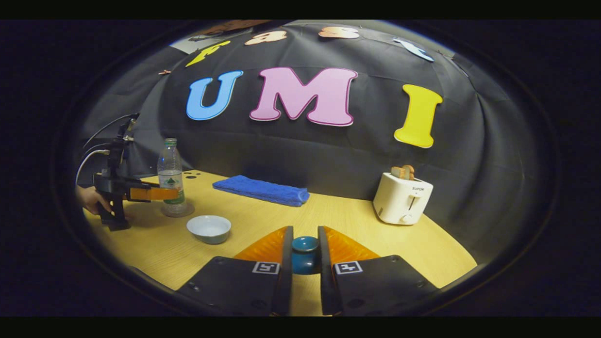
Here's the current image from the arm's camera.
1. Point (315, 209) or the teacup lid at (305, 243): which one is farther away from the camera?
My answer is point (315, 209).
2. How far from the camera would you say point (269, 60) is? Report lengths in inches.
Its depth is about 19.6 in.
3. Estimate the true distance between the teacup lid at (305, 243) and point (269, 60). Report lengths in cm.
Approximately 72.1 cm.
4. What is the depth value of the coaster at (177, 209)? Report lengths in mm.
Roughly 282 mm from the viewpoint.
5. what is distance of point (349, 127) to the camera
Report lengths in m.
It's about 0.476 m away.
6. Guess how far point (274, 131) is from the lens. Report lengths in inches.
Its depth is about 21.4 in.
